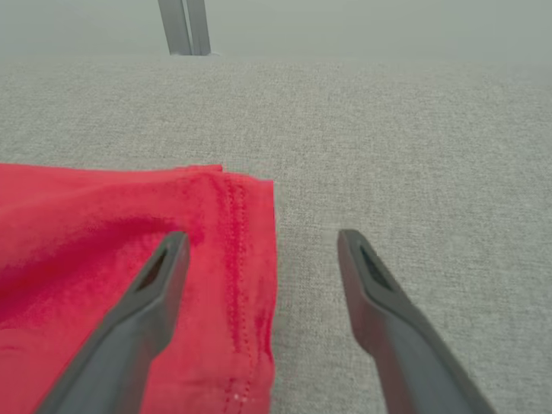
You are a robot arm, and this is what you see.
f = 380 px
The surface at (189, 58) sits 335 mm from the camera.
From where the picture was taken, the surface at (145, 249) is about 140 mm away.
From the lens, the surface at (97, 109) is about 267 mm away.
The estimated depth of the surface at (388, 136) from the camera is 246 mm.
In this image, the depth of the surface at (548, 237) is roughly 190 mm.
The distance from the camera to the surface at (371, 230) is 188 mm.
